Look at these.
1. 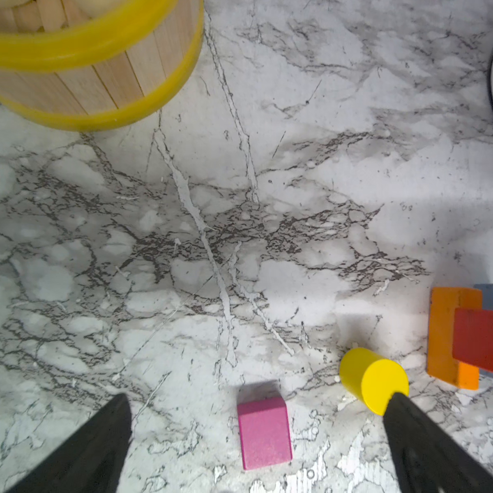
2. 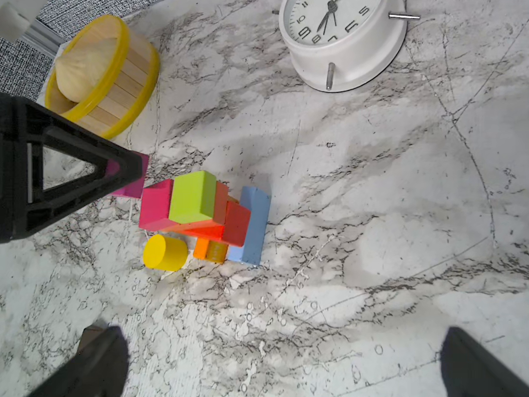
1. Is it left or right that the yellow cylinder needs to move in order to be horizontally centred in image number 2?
right
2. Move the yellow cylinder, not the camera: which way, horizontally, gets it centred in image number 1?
left
